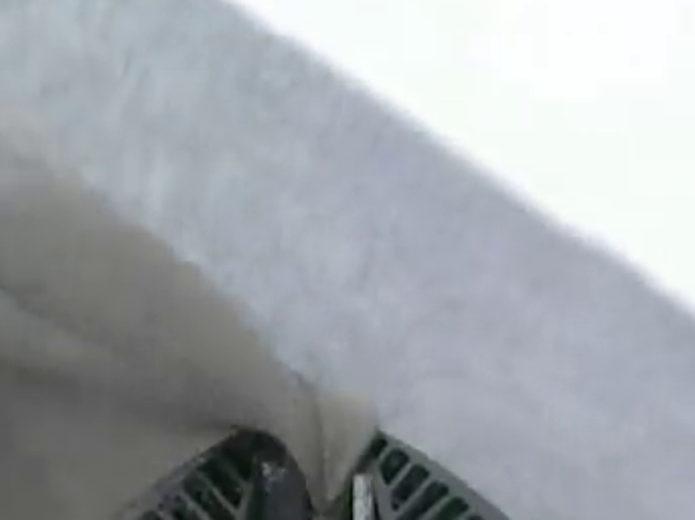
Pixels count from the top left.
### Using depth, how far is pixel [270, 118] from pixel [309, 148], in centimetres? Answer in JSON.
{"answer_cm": 2.9}

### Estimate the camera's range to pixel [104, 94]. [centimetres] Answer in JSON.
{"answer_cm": 49.8}

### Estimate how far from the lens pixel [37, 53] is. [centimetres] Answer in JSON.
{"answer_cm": 50.0}

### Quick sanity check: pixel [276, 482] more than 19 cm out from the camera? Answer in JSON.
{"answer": false}

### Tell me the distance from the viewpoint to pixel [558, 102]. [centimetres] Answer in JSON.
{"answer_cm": 48.7}

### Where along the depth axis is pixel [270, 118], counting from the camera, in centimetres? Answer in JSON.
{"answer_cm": 52.8}

